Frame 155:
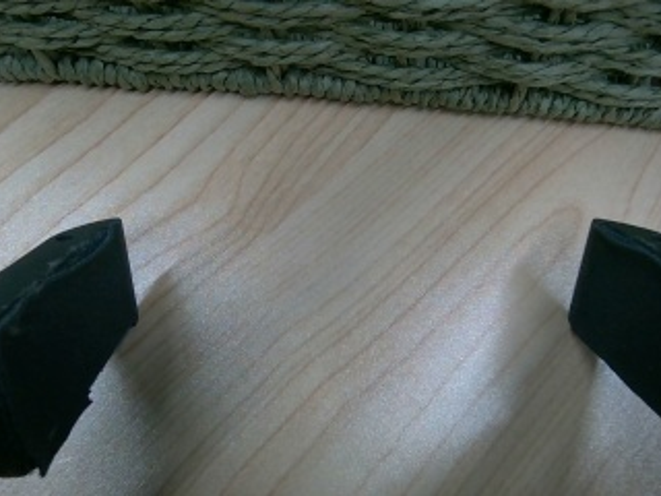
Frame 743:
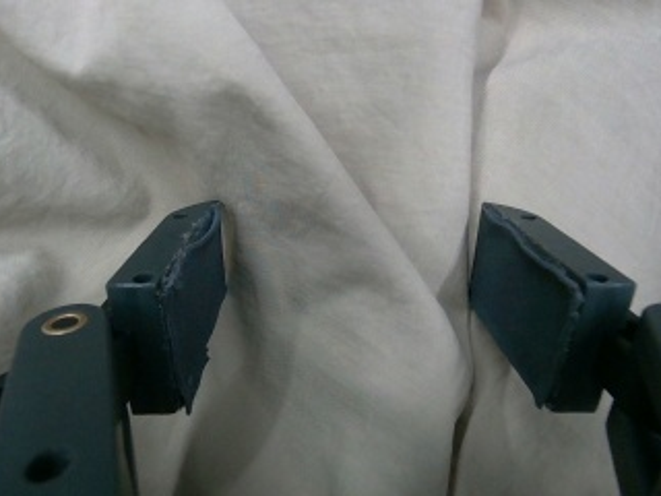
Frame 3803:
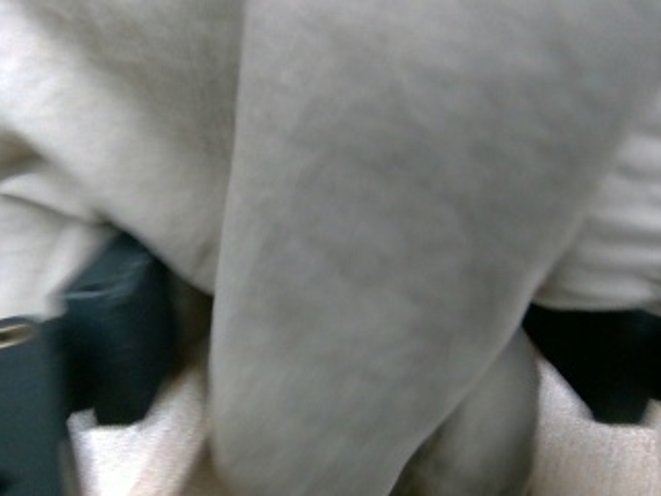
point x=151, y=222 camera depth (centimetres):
7.6
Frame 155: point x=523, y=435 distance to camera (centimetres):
8.9
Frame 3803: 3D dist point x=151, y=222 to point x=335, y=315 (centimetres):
3.7
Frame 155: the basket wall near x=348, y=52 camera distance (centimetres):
10.7
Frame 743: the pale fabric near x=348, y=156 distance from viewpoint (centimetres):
11.3
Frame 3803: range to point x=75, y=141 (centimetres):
7.0
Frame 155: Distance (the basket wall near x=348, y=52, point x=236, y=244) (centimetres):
5.3
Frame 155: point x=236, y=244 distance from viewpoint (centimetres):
10.3
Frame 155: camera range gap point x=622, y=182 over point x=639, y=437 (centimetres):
2.3
